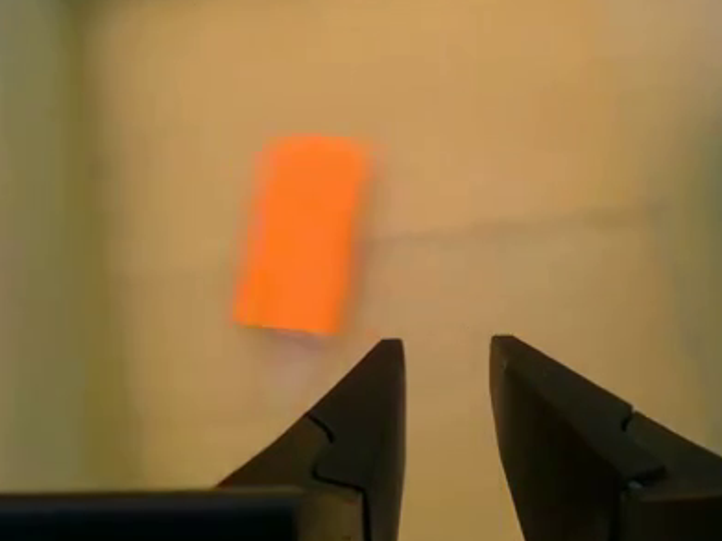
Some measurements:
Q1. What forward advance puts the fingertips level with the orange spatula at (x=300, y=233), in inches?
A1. ~2.7 in.

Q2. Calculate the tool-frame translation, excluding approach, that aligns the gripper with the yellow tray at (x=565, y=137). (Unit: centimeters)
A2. 4.6 cm right and 2.6 cm up.

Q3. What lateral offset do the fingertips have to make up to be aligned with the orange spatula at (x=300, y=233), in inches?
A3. 1.4 in left.

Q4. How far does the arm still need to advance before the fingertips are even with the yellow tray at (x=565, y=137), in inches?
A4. ~3.6 in.

